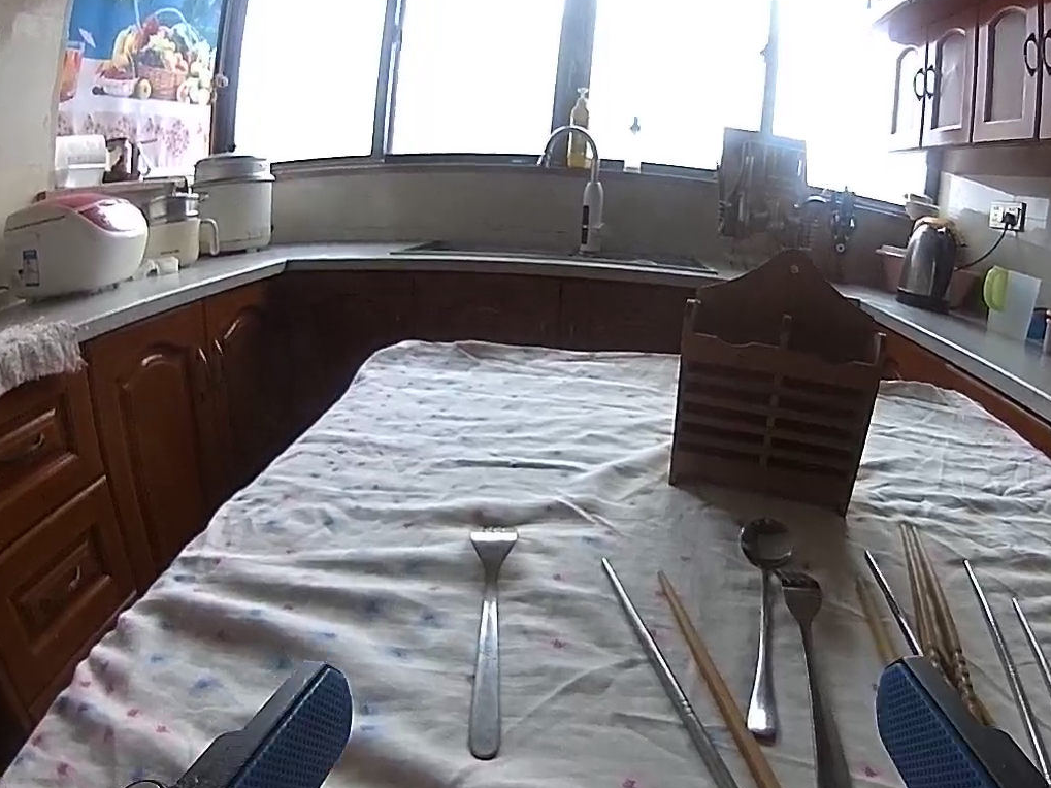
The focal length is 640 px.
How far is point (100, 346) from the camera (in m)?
0.790
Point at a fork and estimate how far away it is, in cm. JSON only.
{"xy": [494, 545], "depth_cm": 36.5}
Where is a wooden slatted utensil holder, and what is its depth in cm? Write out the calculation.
Position in the image: (781, 359)
Edge pixels: (681, 357), (877, 393)
Span in the image = sqrt((877 - 681)**2 + (393 - 357)**2) = 199 px
True span ~ 14.6 cm
Depth = focal length * true span / span in the image = 640 * 14.6 / 199 = 47.0 cm
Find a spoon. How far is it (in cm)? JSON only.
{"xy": [763, 540], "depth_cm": 39.7}
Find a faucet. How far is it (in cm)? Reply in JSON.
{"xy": [591, 191], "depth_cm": 173.2}
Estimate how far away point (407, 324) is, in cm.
146.6
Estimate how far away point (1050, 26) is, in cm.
84.9
